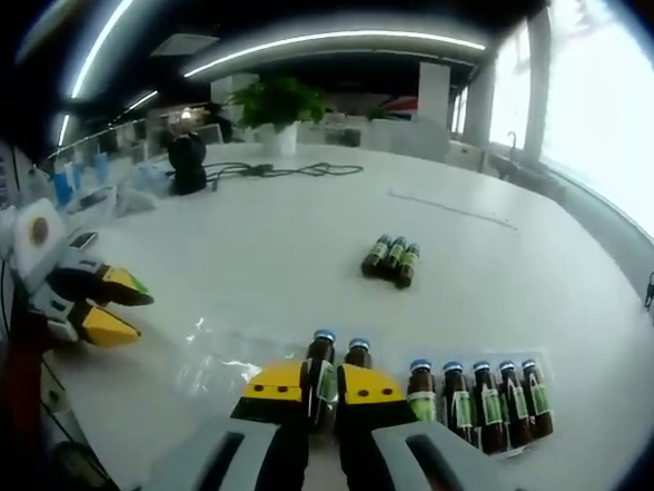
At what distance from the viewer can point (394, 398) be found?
7.0 centimetres

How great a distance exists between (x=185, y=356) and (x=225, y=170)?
575mm

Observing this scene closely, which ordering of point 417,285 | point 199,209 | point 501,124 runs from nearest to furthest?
point 417,285 < point 199,209 < point 501,124

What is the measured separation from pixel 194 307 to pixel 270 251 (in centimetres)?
11.7

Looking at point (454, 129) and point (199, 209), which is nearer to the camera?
point (199, 209)

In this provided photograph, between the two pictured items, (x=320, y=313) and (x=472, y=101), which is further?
(x=472, y=101)

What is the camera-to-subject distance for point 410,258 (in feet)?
0.79

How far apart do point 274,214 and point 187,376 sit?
0.28 metres

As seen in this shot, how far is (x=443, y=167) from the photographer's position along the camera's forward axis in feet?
2.66

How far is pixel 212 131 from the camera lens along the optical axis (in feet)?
8.74

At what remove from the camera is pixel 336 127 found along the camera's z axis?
11.078 feet

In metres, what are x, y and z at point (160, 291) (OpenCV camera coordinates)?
(-0.179, 0.048, 0.203)

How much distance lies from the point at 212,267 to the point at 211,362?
0.12 metres

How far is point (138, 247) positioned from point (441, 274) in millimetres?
422

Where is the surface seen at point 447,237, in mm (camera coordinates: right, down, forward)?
(180, -12, 317)

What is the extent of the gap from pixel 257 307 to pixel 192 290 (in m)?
0.08

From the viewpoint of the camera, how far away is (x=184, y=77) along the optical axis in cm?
372.2

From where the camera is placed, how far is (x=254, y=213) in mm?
371

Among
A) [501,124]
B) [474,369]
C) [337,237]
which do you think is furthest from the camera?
[501,124]

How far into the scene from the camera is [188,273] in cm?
23.2

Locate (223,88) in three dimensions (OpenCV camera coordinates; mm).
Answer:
(-2389, -3607, 4092)

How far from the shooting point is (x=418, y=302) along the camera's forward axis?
20.6cm

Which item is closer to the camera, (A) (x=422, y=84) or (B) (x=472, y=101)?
(B) (x=472, y=101)
